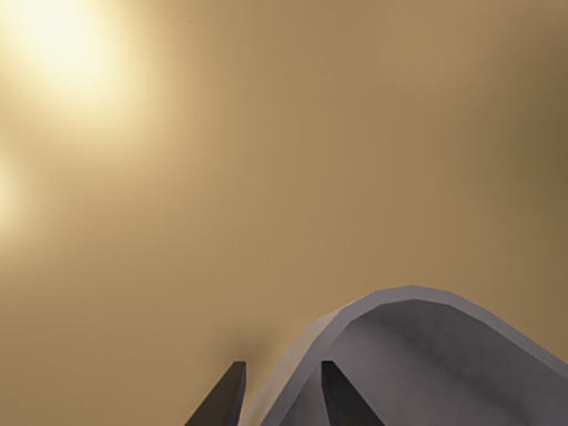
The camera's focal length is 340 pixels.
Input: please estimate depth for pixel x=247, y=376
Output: 15.4 centimeters.
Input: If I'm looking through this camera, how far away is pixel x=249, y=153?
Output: 19.8 centimeters.
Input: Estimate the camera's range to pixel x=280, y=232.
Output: 18.2 centimeters.
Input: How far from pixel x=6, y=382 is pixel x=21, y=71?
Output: 17.4 centimeters.
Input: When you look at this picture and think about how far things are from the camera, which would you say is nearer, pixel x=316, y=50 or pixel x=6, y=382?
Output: Pixel x=6, y=382.
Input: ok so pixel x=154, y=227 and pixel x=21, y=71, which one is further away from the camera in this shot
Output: Pixel x=21, y=71.
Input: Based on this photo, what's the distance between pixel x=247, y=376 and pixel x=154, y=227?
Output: 8.7 centimeters.
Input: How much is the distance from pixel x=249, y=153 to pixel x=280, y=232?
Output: 5.2 centimeters.
